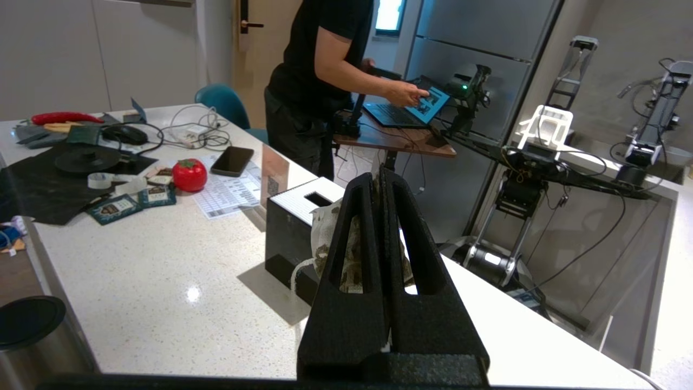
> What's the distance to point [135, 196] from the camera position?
77cm.
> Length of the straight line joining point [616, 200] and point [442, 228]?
78cm.
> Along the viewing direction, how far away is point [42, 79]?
173cm.
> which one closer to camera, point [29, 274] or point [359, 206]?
Point [359, 206].
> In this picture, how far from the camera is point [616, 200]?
137cm.
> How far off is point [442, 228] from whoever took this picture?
188cm.
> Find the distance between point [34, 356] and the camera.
103cm.
